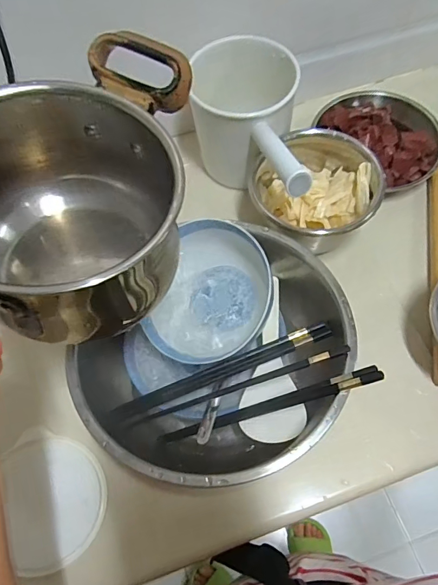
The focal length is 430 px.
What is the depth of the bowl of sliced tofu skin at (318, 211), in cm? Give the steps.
Opposite edges: (272, 227), (363, 144)
Real span ≈ 15.8 cm
Span in pixels = sqrt((363 - 272)^2 + (227 - 144)^2) = 123 px
Depth = focal length * real span / span in pixels = 430 * 15.8 / 123 = 55.2 cm
